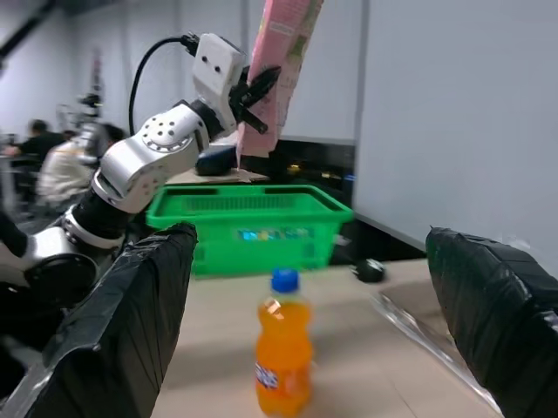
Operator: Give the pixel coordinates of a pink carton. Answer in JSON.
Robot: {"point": [276, 60]}
